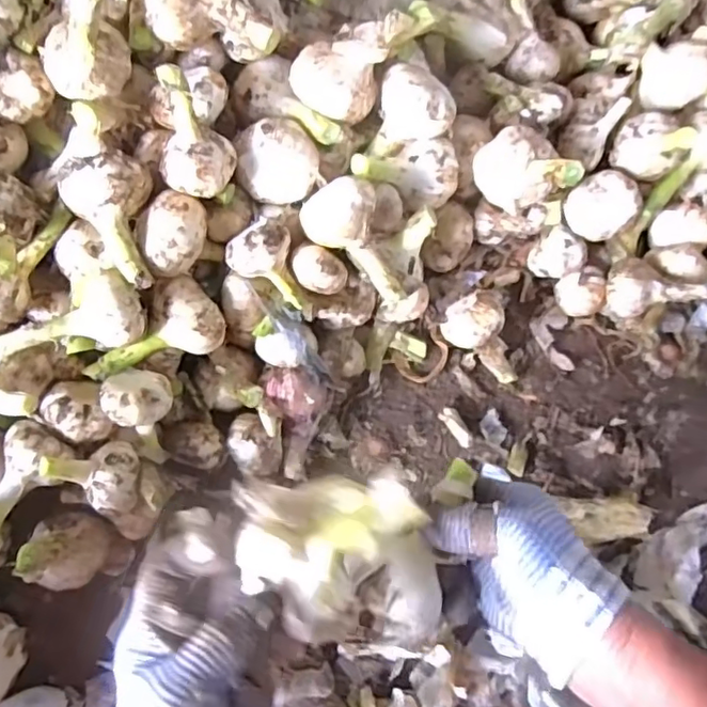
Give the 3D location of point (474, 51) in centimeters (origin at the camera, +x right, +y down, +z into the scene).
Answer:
(10.3, -26.1, 51.2)

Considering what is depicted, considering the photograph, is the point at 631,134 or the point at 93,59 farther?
the point at 631,134

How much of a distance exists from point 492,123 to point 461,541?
348mm

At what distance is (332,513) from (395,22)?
0.33 metres

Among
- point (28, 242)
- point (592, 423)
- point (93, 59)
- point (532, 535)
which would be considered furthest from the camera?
point (592, 423)

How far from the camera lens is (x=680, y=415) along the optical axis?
1.776 ft

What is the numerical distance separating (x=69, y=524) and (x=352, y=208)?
12.72 inches

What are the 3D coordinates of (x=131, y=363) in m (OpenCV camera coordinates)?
(-0.168, 0.007, 0.447)

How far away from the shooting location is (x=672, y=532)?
1.684 ft

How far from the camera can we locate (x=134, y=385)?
0.43m

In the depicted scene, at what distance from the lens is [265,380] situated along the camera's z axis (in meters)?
0.49

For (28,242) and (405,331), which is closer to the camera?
(28,242)

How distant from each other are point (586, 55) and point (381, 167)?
0.838ft

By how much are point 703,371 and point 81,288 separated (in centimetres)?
52.1

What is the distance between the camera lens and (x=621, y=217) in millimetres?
510

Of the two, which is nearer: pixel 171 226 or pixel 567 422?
pixel 171 226

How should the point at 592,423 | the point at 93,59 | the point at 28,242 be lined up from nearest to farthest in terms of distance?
the point at 93,59 → the point at 28,242 → the point at 592,423

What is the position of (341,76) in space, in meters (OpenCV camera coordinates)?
(-0.009, -0.197, 0.417)

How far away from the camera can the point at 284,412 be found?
48.2 centimetres

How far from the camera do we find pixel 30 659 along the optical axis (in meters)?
0.46

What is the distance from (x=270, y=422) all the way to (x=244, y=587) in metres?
0.19

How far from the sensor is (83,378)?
47.1 cm

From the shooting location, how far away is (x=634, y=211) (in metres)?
0.51
